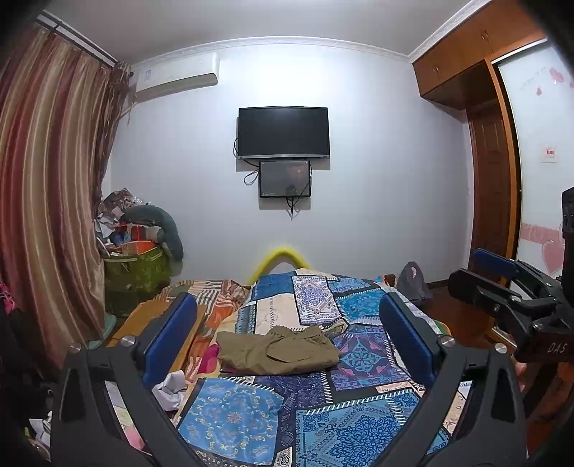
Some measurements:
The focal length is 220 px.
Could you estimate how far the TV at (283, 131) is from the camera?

164 centimetres

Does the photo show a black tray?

no

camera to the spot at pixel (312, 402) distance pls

36 centimetres

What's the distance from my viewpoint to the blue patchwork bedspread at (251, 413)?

34 centimetres

